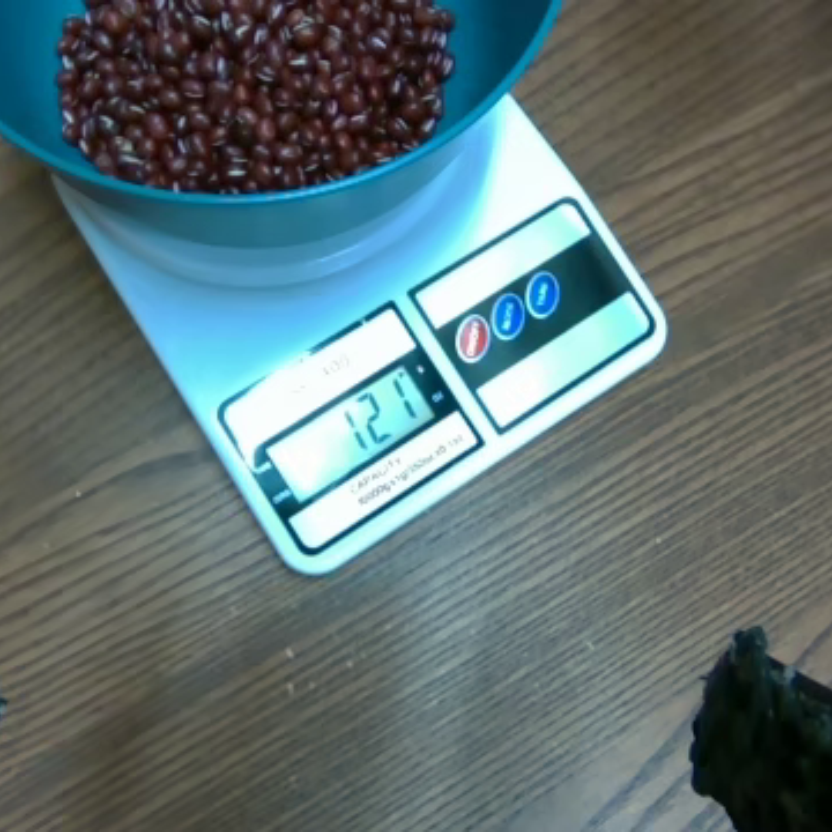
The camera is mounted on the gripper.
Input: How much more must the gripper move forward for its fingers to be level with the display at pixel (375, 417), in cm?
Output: 14.5
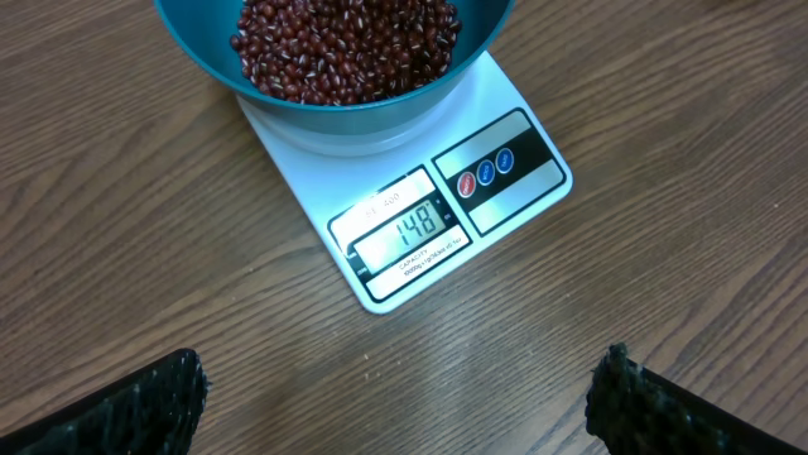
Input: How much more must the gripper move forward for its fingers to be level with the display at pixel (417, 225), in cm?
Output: 14.7
